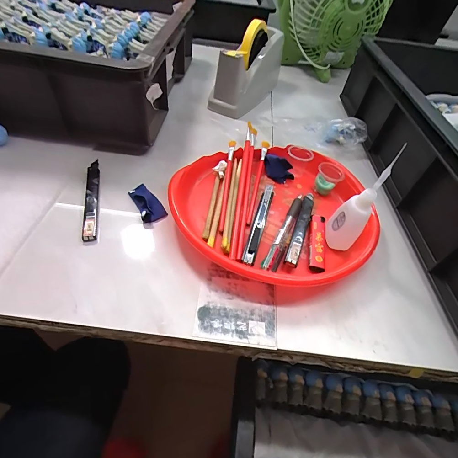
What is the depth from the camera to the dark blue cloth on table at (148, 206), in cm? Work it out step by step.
Edges: (137, 186), (157, 221)
True size across the view: about 5.1 cm
Apparent size = sqrt((157 - 137)^2 + (221 - 186)^2) = 40 px
Focal length: about 280 px
Depth = focal length * true size / apparent size = 280 * 5.1 / 40 = 35.7 cm
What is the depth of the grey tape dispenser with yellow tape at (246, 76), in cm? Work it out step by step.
Edges: (258, 19), (234, 118)
True size across the view: about 20.2 cm
Apparent size = sqrt((258 - 234)^2 + (118 - 19)^2) = 102 px
Depth = focal length * true size / apparent size = 280 * 20.2 / 102 = 55.5 cm
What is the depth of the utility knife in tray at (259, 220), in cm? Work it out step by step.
Edges: (270, 184), (246, 264)
True size across the view: about 10.3 cm
Apparent size = sqrt((270 - 246)^2 + (264 - 184)^2) = 84 px
Depth = focal length * true size / apparent size = 280 * 10.3 / 84 = 34.3 cm
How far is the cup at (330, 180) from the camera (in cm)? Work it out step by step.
Edges: (338, 166), (315, 190)
True size across the view: about 4.7 cm
Apparent size = sqrt((338 - 315)^2 + (190 - 166)^2) = 33 px
Depth = focal length * true size / apparent size = 280 * 4.7 / 33 = 39.9 cm
